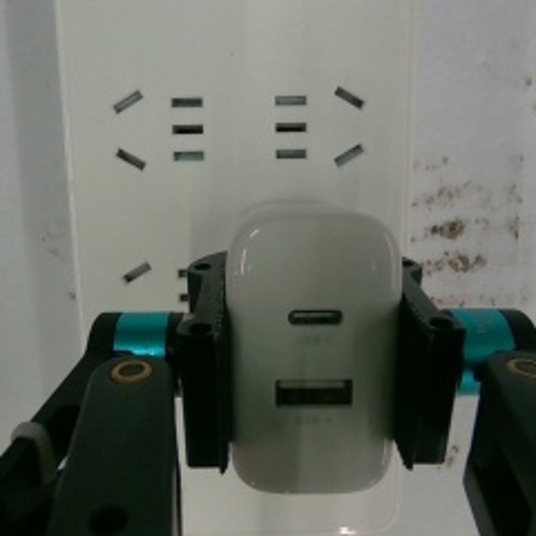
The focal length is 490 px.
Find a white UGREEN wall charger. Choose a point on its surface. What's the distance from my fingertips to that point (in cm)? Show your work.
Where the fingertips would meet: at (287, 295), depth ~ 11.2 cm
White UGREEN wall charger: at (313, 257), depth ~ 8.5 cm
Ahead = object depth - fingertip depth = 8.5 - 11.2 = -2.7 cm
Right of the fingertips ~ 0.2 cm
Down from the fingertips ~ -0.8 cm
Total distance = sqrt(ahead**2 + right**2 + down**2) = sqrt((-2.7)**2 + 0.2**2 + (-0.8)**2) = 2.8 cm
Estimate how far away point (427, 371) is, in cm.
7.9
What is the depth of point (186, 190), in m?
0.121
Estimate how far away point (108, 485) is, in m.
0.051
